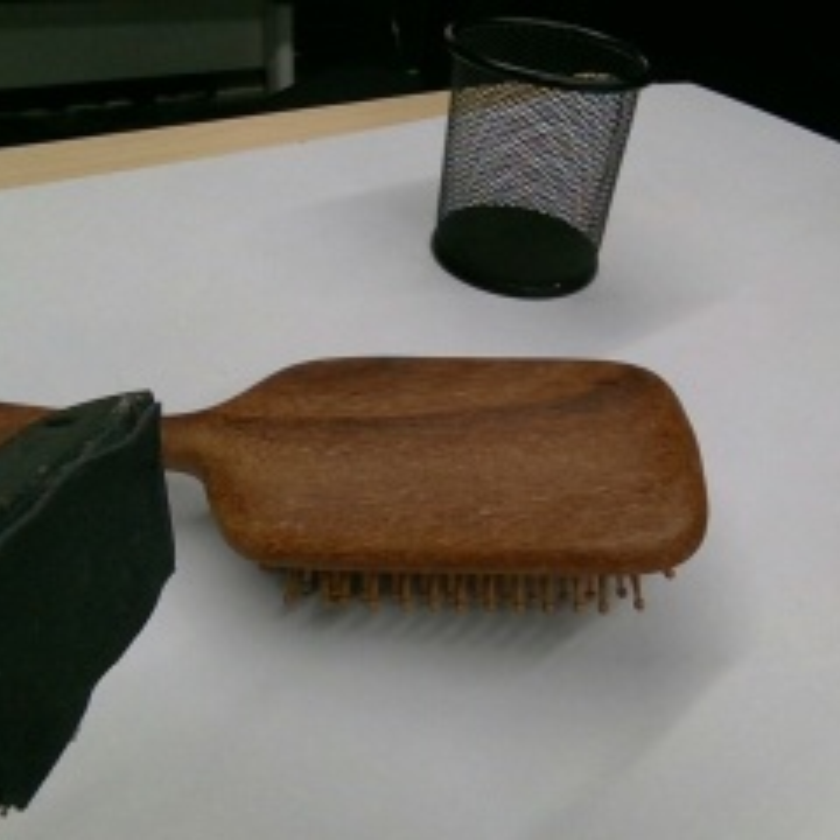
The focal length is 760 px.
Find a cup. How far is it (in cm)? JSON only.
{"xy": [547, 78], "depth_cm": 28.3}
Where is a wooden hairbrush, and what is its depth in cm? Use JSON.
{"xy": [442, 481], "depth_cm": 20.0}
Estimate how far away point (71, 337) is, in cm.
28.1
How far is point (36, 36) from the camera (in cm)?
113.2
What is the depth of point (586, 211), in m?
0.33
